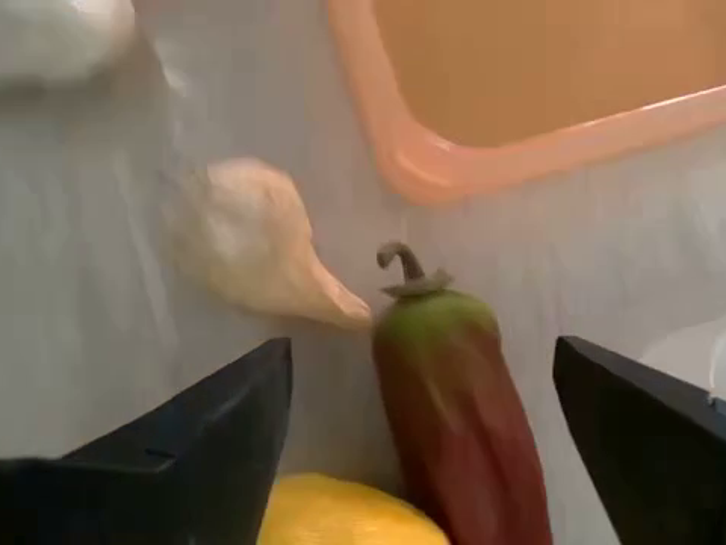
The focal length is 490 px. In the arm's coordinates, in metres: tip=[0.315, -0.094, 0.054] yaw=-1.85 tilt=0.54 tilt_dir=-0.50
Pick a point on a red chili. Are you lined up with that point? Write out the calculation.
Red chili: at (456, 395)
Spot straight below the gripper: (402, 357)
Offset right in the image ≈ 0.016 m
Offset up in the image ≈ -0.011 m
Image right, in the arm's axes = (cos(yaw), sin(yaw)) = (cos(-1.85), sin(-1.85)) = (-0.276, -0.961)
Image up, in the arm's axes = (-sin(yaw), cos(yaw)) = (0.961, -0.276)
Move = offset right × image right + offset up × image up = 0.016 × (-0.276, -0.961) + (-0.011) × (0.961, -0.276) = (-0.015, -0.012) m
New position = tip + move = (0.315, -0.094) + (-0.015, -0.012) = (0.300, -0.106) m
Length of the move = √((-0.015)² + (-0.012)²) = 0.019 m
Lined up (within 0.02 m)? 0.019 < 0.02, so yes
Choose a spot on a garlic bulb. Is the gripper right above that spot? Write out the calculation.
Garlic bulb: at (253, 244)
Spot straight below the gripper: (402, 357)
Offset right in the image ≈ -0.043 m
Offset up in the image ≈ 0.030 m
Image right, in the arm's axes = (cos(yaw), sin(yaw)) = (cos(-1.85), sin(-1.85)) = (-0.276, -0.961)
Image up, in the arm's axes = (-sin(yaw), cos(yaw)) = (0.961, -0.276)
Move = offset right × image right + offset up × image up = -0.043 × (-0.276, -0.961) + 0.030 × (0.961, -0.276) = (0.041, 0.033) m
New position = tip + move = (0.315, -0.094) + (0.041, 0.033) = (0.356, -0.061) m
Length of the move = √(0.041² + 0.033²) = 0.053 m
Lined up (within 0.02 m)? 0.053 ≥ 0.02, so no
